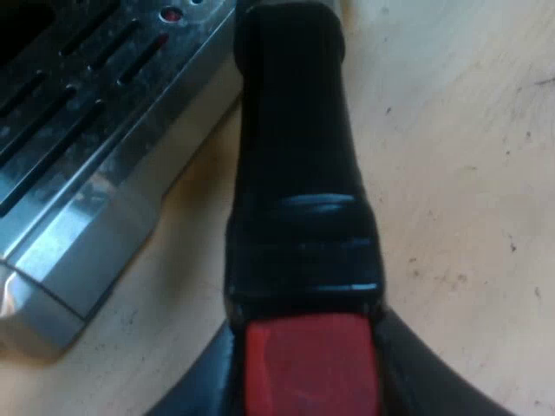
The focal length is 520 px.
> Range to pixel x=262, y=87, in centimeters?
~10.4 centimeters
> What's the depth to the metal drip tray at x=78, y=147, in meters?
~0.217 meters
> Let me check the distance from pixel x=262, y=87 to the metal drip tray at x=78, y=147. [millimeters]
~138 millimeters
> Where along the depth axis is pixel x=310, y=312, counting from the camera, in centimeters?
~8.3 centimeters
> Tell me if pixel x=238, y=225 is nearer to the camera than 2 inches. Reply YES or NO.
NO
